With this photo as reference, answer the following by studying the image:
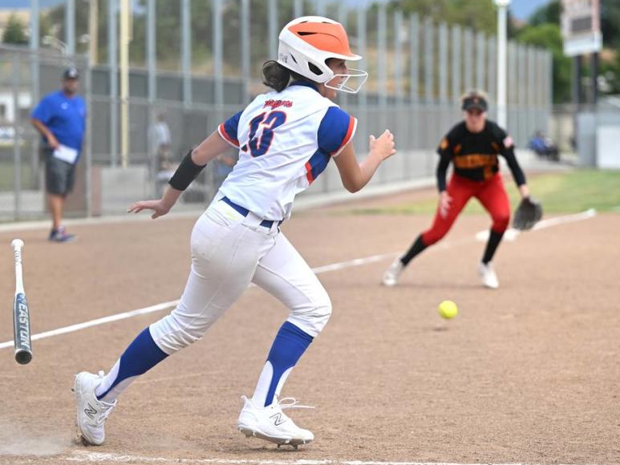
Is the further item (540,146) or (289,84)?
(540,146)

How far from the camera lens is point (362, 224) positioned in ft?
71.5

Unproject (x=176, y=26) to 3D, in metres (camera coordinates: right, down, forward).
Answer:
(-3.65, -5.62, 32.62)

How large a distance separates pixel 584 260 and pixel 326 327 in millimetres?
6076

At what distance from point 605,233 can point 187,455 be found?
14.4 meters

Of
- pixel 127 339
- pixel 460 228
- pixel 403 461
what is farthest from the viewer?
pixel 460 228

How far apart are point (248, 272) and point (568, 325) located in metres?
4.99

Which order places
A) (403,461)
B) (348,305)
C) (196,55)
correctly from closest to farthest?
(403,461)
(348,305)
(196,55)

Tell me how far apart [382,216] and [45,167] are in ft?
30.1

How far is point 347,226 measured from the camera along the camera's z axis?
21.4 metres

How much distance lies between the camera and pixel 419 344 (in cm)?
909

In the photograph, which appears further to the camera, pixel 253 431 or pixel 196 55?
pixel 196 55

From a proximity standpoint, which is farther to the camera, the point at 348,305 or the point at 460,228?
the point at 460,228

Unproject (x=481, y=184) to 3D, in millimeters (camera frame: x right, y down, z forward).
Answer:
(1775, -494, 12328)

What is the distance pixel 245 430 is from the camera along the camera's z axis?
18.7ft

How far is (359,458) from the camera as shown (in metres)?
5.57

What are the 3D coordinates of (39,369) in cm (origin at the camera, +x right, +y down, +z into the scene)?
(-179, 91, 793)

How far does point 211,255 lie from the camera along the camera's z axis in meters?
5.56

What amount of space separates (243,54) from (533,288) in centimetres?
2481

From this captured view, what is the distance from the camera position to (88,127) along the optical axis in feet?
72.2

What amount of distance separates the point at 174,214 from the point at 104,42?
730cm

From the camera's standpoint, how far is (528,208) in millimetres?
12862

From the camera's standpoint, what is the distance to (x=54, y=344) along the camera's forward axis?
9007 millimetres
